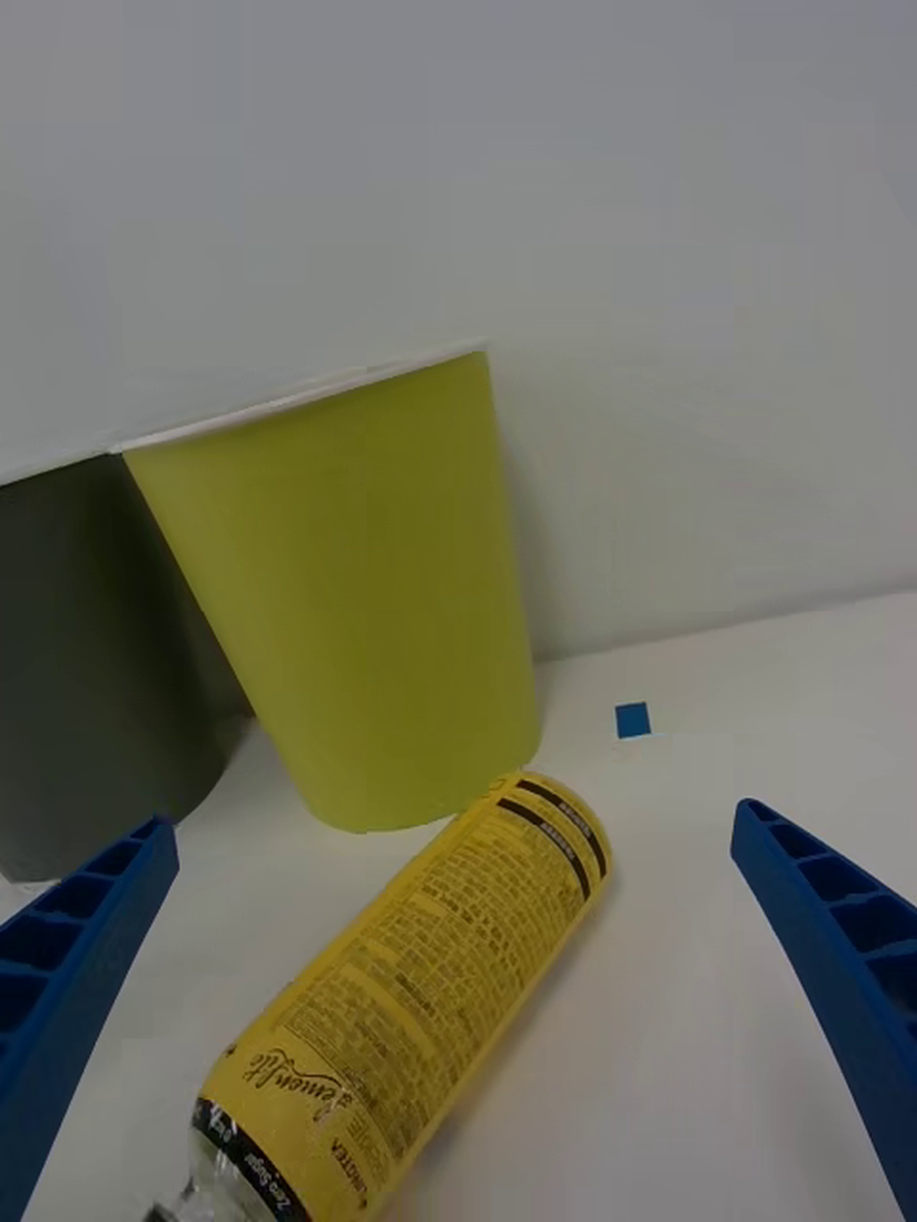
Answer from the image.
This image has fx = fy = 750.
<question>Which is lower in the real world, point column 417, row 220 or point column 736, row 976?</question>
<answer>point column 736, row 976</answer>
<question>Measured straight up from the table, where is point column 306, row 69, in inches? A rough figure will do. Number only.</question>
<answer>15</answer>
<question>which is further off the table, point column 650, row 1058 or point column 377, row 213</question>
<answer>point column 377, row 213</answer>
